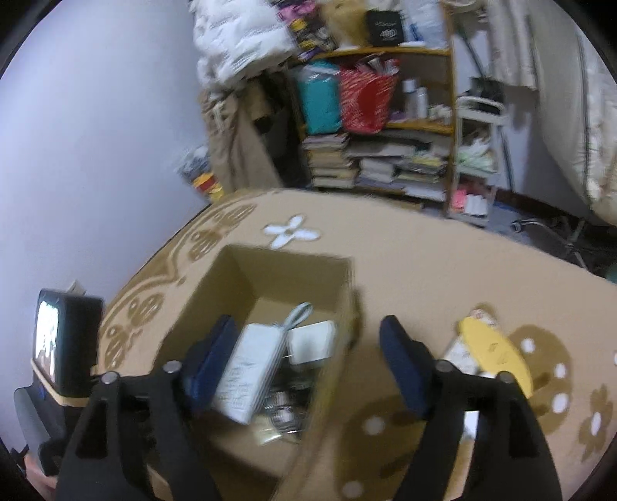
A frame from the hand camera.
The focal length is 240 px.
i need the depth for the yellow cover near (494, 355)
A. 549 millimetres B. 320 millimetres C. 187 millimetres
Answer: C
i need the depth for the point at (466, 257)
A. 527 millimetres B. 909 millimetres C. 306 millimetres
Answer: C
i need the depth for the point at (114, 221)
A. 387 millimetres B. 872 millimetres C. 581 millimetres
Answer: B
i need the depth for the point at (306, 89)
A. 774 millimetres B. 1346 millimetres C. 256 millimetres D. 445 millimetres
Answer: A
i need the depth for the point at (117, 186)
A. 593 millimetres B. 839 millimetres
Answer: B
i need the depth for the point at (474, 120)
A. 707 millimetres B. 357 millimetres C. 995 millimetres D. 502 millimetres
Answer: A
